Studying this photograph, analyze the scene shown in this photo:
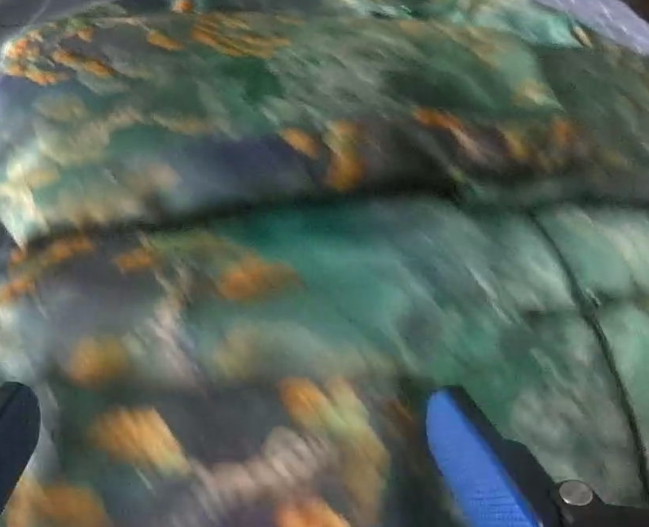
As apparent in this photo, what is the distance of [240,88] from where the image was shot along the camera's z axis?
0.756 ft

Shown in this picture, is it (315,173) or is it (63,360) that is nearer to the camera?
(63,360)

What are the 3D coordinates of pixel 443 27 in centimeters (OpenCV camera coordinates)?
(8.7, -15.9, 30.2)

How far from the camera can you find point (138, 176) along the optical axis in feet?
0.640

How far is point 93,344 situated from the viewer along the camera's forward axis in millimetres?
156

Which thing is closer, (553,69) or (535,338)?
(535,338)

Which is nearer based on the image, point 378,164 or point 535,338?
point 535,338

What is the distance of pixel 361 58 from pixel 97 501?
0.817 ft

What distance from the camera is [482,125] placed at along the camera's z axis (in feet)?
0.770

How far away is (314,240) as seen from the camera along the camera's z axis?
19.5 cm

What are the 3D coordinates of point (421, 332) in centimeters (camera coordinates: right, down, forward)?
(3.5, 2.5, 17.3)

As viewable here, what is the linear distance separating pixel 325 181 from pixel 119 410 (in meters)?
0.123

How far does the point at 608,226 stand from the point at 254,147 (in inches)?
7.27

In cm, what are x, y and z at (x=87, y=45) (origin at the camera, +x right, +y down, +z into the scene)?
(-14.0, -13.4, 25.2)

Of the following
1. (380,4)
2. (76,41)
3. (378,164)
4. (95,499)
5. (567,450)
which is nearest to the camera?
(95,499)

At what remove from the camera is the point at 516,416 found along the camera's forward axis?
0.524 ft

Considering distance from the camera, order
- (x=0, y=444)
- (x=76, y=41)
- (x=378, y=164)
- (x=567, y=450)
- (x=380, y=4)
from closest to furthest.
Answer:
(x=0, y=444), (x=567, y=450), (x=378, y=164), (x=76, y=41), (x=380, y=4)

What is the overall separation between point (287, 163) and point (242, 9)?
0.593 feet

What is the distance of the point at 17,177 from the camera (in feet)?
0.636

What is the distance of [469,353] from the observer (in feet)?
0.558

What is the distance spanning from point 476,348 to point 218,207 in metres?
0.116

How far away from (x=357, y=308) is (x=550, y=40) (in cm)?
34.4

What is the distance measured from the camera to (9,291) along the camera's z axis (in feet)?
0.537
